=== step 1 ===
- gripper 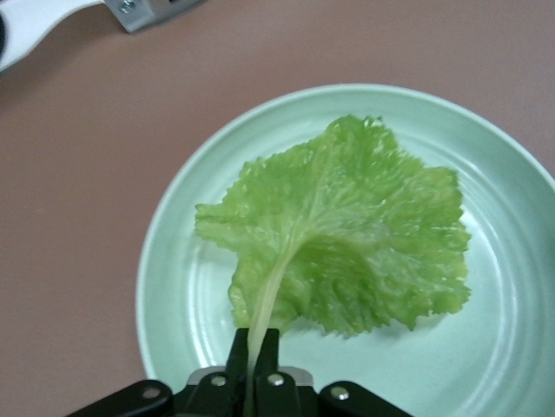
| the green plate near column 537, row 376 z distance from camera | 157 mm |
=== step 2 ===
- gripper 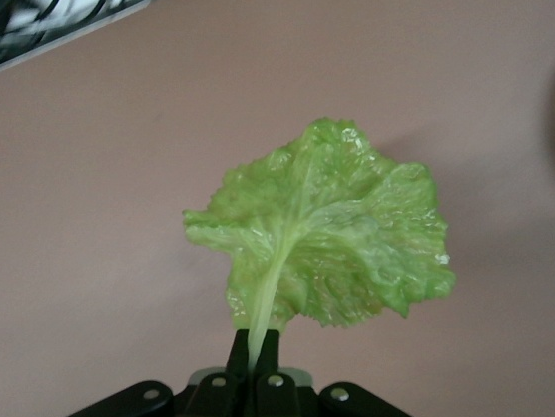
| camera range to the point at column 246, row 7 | 354 mm |
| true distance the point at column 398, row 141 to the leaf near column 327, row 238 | 195 mm |
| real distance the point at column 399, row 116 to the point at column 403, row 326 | 175 mm |
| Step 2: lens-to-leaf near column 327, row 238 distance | 162 mm |
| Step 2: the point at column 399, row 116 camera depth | 327 mm |
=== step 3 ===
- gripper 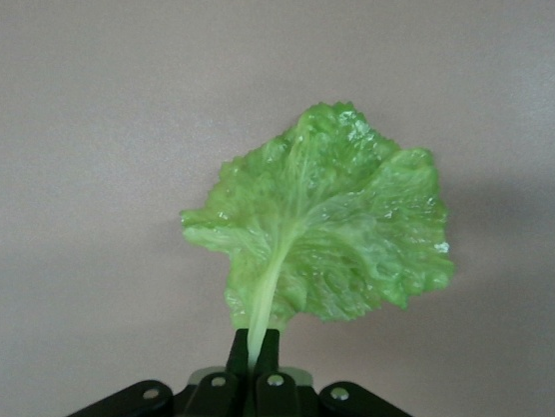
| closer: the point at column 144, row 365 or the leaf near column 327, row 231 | The leaf near column 327, row 231 |
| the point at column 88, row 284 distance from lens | 233 mm |
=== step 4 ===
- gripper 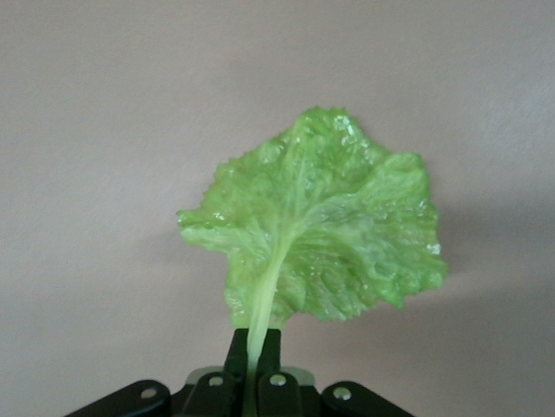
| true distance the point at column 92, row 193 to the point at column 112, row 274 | 54 mm |
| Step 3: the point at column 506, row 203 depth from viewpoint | 202 mm |
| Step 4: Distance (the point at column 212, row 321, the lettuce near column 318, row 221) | 117 mm |
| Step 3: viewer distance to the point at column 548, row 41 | 196 mm |
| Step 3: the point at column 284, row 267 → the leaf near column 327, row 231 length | 23 mm |
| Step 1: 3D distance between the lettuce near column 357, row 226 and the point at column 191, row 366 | 97 mm |
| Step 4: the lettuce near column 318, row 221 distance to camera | 162 mm |
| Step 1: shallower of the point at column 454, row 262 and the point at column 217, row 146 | The point at column 454, row 262 |
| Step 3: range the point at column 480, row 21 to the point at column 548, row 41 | 35 mm |
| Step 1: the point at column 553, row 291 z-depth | 169 mm |
